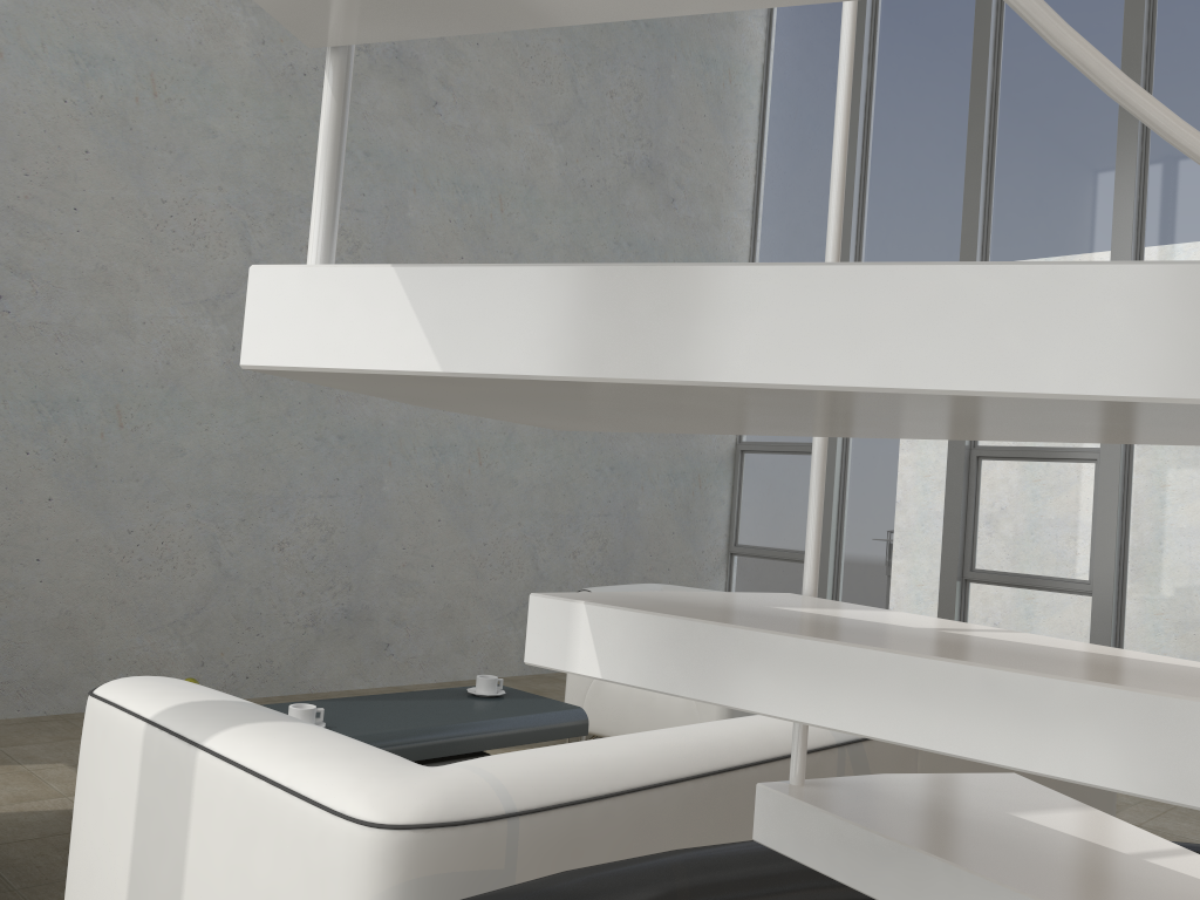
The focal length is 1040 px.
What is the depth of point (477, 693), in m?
3.593
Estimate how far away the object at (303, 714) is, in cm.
289.6
